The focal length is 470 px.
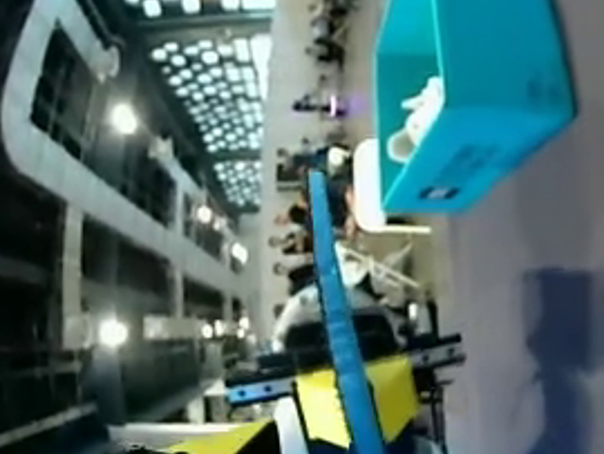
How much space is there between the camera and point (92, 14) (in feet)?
21.530

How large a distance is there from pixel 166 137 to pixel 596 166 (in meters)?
8.521

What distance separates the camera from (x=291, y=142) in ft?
24.084

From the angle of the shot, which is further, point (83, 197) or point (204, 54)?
point (204, 54)

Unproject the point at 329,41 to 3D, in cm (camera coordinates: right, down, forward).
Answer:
(30.0, -292.2, 708.4)

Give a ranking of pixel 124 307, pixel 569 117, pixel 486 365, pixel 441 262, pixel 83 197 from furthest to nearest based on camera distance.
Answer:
pixel 124 307
pixel 83 197
pixel 441 262
pixel 486 365
pixel 569 117

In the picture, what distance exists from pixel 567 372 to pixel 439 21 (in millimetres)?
384

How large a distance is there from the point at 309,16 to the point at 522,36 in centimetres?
739.4

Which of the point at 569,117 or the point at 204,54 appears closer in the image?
the point at 569,117

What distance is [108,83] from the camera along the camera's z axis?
7.235 meters

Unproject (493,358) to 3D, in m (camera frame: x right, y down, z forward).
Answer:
(0.270, 0.193, 0.620)

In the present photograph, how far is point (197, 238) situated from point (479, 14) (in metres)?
8.131

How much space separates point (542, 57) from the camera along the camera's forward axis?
0.405m

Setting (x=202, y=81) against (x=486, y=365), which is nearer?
(x=486, y=365)

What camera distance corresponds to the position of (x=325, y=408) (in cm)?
17.9

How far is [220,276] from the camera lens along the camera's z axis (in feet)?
27.163

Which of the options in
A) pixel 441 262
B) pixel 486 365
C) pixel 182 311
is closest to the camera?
pixel 486 365

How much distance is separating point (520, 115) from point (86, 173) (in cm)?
728.8

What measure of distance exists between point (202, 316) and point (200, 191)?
2164mm

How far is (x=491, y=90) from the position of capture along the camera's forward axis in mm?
397

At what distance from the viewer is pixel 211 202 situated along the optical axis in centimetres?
837.1

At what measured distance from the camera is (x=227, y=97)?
7929 mm

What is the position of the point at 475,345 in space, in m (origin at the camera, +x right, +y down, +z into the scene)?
(0.273, 0.192, 0.702)
